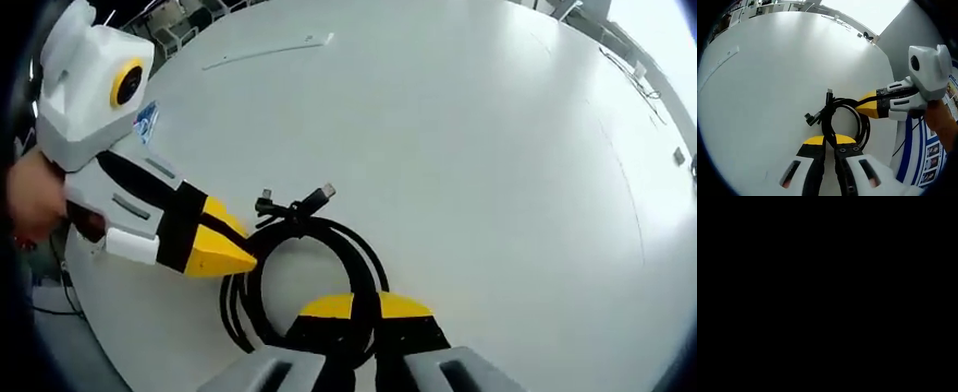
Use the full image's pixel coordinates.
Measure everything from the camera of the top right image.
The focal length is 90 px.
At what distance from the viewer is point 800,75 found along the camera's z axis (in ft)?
0.561

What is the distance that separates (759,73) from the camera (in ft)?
0.418

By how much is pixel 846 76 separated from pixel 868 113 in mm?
134

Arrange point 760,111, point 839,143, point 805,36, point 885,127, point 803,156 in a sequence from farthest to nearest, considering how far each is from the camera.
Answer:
point 805,36 → point 885,127 → point 760,111 → point 839,143 → point 803,156

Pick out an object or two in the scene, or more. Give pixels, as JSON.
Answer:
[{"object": "coiled black cable", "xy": [845, 118]}]

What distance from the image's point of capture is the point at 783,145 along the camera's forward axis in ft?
0.326

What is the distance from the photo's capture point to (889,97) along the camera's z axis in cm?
13.5

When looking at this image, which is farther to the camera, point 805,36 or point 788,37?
point 805,36

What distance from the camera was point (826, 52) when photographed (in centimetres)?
25.8

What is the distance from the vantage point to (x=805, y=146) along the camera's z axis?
7.7 centimetres

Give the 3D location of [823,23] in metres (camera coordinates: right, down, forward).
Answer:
(-0.050, -0.546, 0.465)

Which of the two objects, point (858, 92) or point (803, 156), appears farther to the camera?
point (858, 92)

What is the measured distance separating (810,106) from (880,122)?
0.205 m

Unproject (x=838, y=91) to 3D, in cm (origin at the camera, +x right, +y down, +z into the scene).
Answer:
(2.0, -1.4, 19.8)

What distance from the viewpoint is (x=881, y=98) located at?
0.142 meters

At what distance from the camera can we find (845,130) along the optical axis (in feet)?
0.518

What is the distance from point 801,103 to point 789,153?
0.087 metres

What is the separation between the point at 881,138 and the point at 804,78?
255 mm
